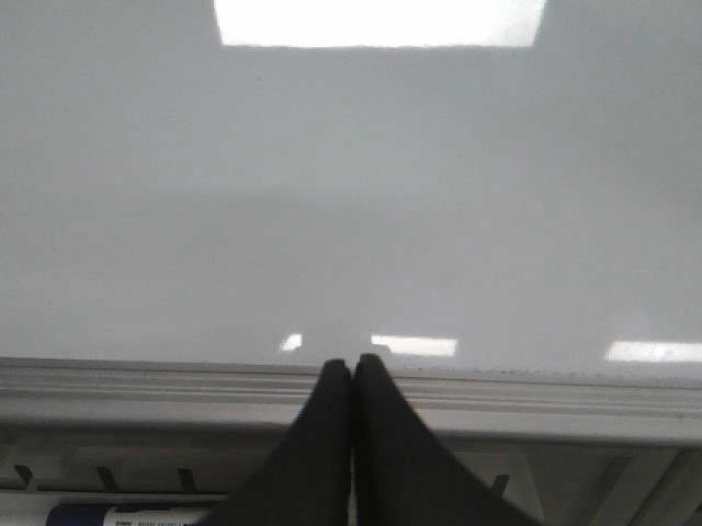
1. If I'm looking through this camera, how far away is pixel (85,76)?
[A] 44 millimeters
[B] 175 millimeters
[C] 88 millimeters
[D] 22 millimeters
B
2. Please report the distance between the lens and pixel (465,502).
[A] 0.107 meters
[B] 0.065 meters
B
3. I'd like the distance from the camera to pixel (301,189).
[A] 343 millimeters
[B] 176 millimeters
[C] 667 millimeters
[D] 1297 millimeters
B
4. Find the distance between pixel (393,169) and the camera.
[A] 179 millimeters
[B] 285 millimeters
A
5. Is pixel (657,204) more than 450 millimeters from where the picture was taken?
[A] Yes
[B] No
B
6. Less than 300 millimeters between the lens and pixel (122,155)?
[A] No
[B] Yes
B
